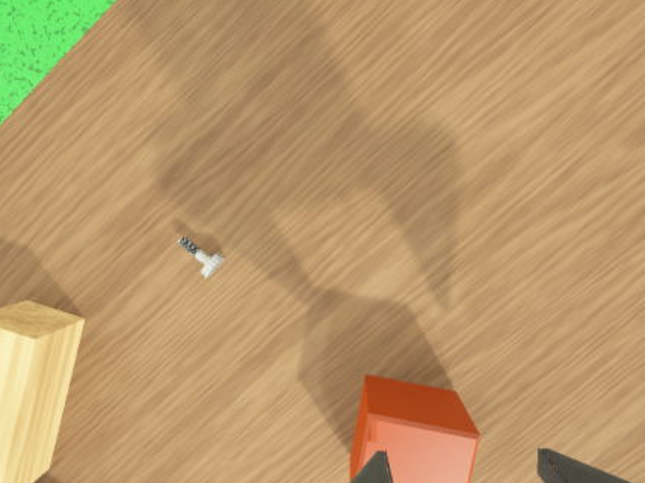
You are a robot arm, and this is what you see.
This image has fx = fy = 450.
1. Tell me which of the point at x=86, y=77 and the cube at x=419, y=450 sits nearer to the lens. Tell me briefly.
The cube at x=419, y=450.
2. How far does the camera sit from the block at x=6, y=403? Tell me briefly.
That's 18.0cm.
3. Is the bolt at x=201, y=257 at less than 40cm from the camera? Yes or no?
Yes.
4. how far behind the point at x=243, y=135, depth-wise, is the point at x=30, y=3? Tell me briefly.
72.9cm more distance.
5. I'd like the distance from the camera to the point at x=568, y=89. Tell me briefly.
It's roughly 18.8cm from the lens.
6. What's the camera's distance to the point at x=144, y=106? Tell me briefly.
Somewhere near 20.0cm.
